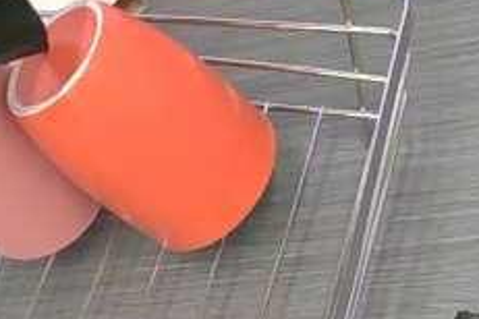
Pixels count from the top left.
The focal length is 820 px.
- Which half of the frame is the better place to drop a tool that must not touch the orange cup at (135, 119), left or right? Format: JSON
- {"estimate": "right"}
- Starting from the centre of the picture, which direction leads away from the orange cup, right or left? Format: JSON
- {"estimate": "right"}
